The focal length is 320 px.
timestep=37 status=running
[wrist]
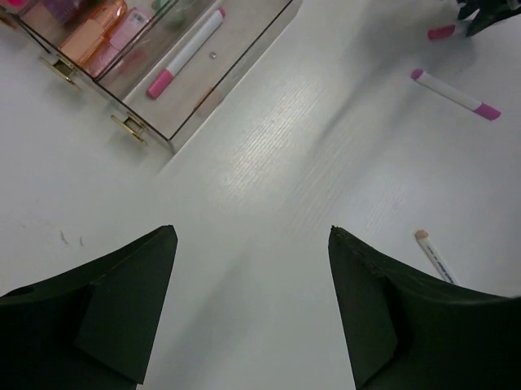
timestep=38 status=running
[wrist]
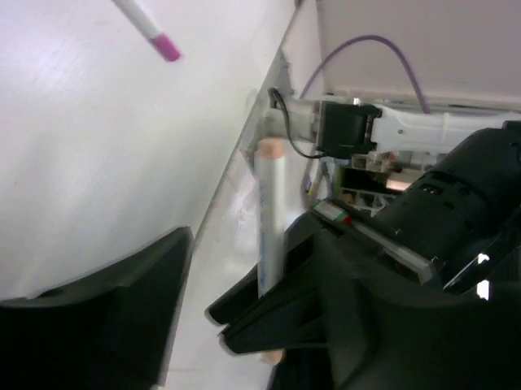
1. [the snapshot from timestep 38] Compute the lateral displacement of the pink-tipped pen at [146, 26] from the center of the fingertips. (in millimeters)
84 mm to the left
